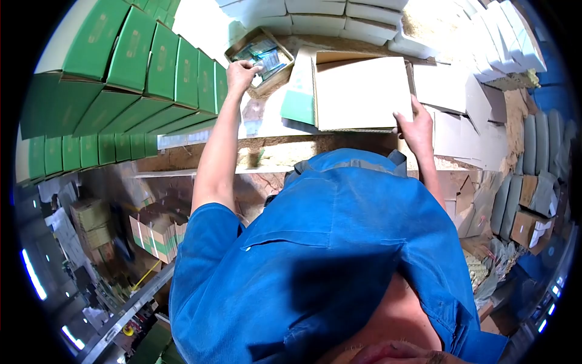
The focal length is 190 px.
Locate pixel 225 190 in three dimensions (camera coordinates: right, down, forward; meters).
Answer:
(-0.144, 0.022, 0.345)

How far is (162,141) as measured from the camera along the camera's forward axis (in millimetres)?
686

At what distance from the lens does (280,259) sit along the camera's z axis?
16.1cm

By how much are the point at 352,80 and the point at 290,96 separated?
0.763 feet

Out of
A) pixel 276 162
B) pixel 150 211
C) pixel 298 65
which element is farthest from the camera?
pixel 150 211

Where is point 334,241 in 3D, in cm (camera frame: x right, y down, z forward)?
(3.2, 5.6, 16.1)

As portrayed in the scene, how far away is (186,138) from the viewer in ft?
2.229

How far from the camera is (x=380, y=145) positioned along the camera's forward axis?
0.599m

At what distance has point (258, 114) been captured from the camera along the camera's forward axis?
64.3cm

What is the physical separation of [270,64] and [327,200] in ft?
1.571

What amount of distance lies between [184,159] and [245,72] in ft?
2.119

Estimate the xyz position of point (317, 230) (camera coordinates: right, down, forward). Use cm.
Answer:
(1.7, 4.7, 17.0)

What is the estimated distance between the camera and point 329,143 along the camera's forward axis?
0.656 metres

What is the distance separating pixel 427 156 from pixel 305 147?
461 millimetres

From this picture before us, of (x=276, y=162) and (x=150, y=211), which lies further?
(x=150, y=211)

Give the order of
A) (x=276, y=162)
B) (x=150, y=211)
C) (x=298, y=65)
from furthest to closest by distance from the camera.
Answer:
1. (x=150, y=211)
2. (x=276, y=162)
3. (x=298, y=65)

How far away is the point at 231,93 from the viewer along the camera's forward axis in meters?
0.400

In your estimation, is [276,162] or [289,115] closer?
[289,115]

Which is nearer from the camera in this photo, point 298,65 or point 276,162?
point 298,65

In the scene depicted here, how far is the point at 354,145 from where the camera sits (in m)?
0.636

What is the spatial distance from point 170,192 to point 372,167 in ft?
5.717

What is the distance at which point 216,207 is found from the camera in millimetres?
271

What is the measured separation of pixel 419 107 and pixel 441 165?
0.487m
